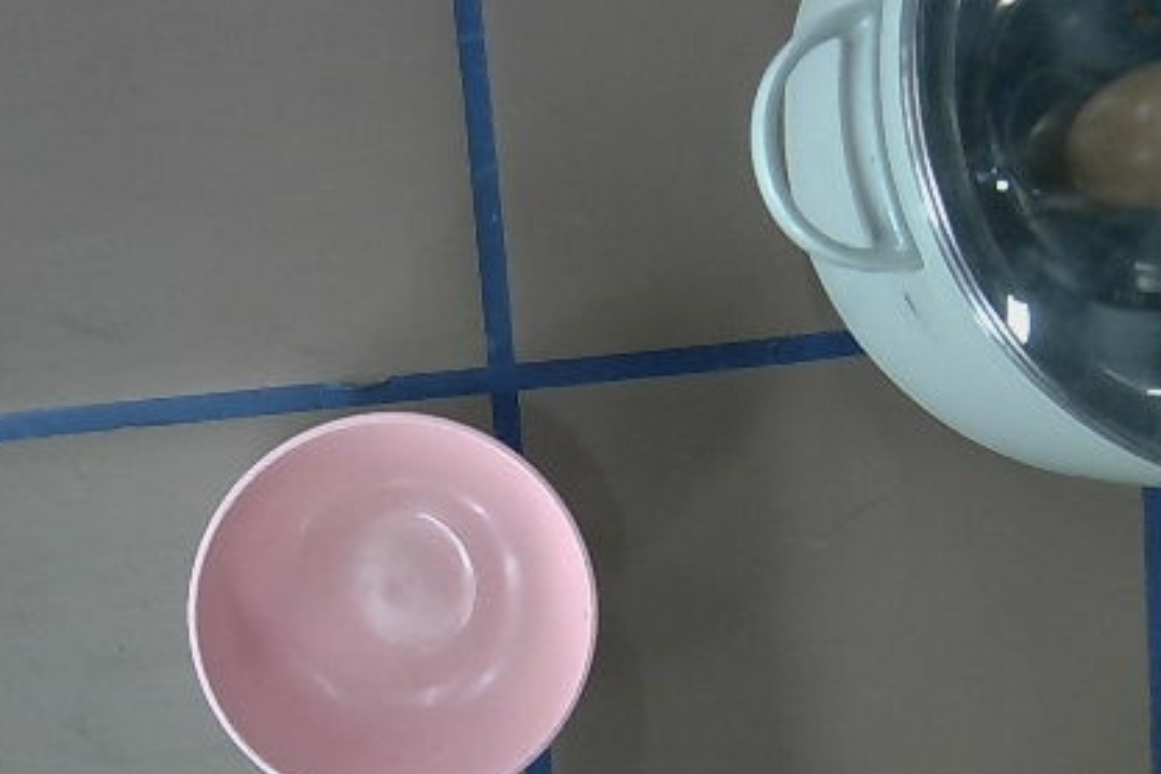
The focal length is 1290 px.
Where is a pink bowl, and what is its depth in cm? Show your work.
Location: (391, 583)
Opposite edges: (190, 613), (594, 613)
Size in the image = 594 - 190 = 404 px
True size ≈ 13.3 cm
Distance = focal length × true size / size in the image = 1290 × 13.3 / 404 = 42.5 cm
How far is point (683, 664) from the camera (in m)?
0.482
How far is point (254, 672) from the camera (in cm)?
44.5
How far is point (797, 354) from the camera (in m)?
0.470
